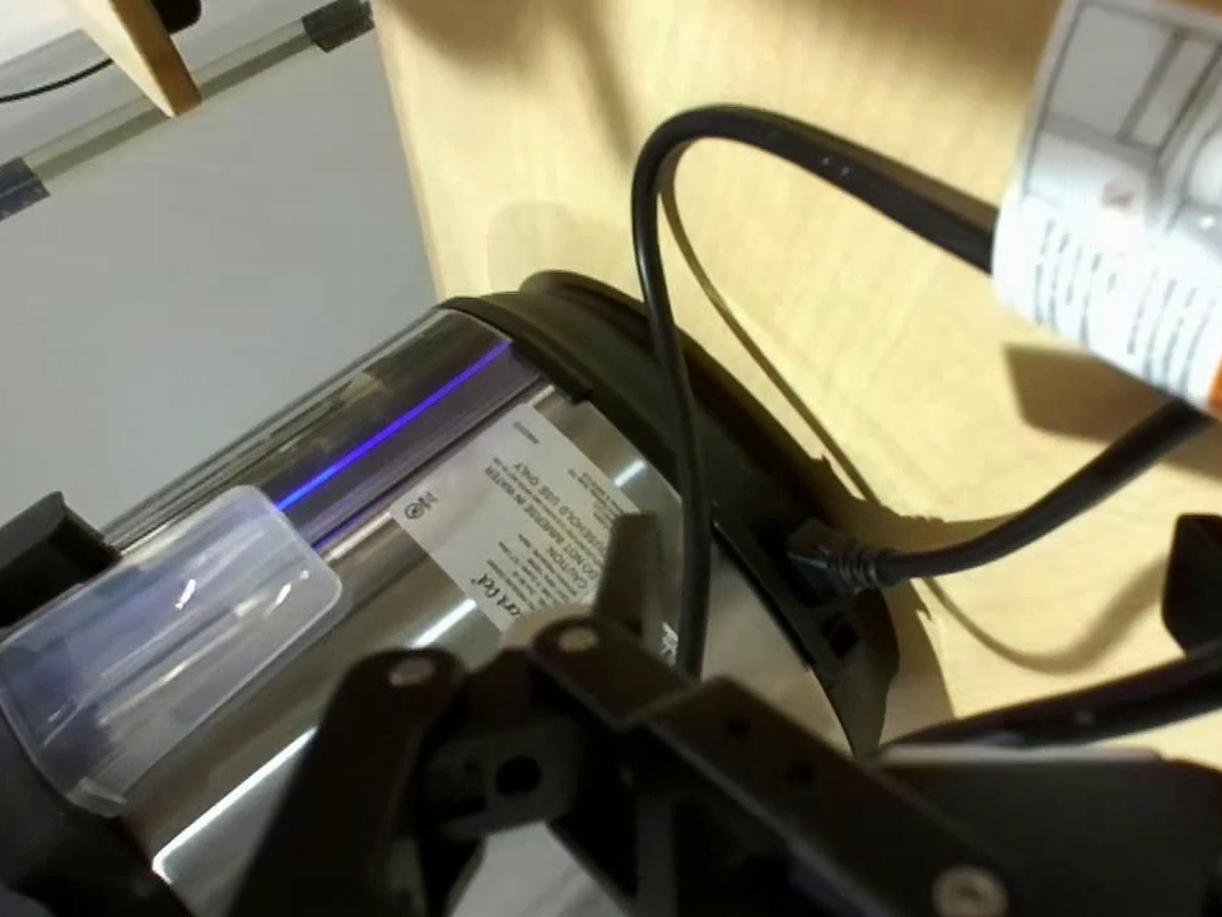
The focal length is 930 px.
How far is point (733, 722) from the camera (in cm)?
9.2
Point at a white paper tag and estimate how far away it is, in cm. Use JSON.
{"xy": [511, 511], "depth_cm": 27.3}
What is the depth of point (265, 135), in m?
1.722
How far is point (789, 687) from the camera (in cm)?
29.8
